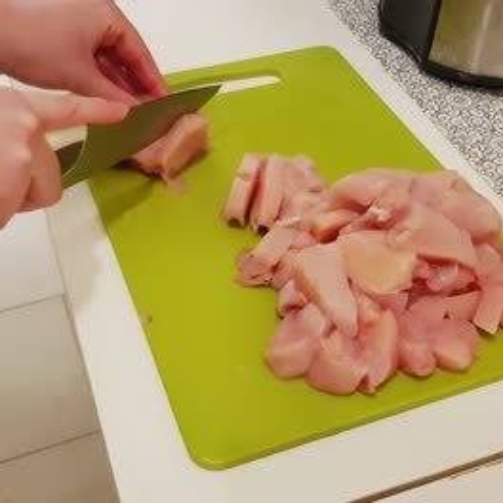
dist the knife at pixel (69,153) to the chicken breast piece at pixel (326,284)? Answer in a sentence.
The straight-line distance between the knife at pixel (69,153) and the chicken breast piece at pixel (326,284) is 20.0 centimeters.
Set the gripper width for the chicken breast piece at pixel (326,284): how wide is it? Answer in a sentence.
Edge to edge, the chicken breast piece at pixel (326,284) spans 3.1 centimeters.
